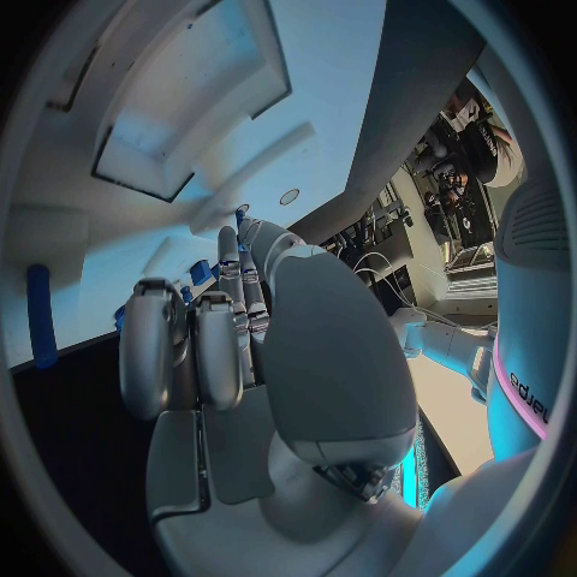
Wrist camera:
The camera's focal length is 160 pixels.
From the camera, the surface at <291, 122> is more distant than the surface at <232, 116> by 3 centimeters.
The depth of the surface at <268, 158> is 9 centimeters.
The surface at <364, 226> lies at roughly 68 centimeters from the camera.
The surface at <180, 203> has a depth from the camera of 9 centimeters.
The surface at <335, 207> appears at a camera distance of 30 centimeters.
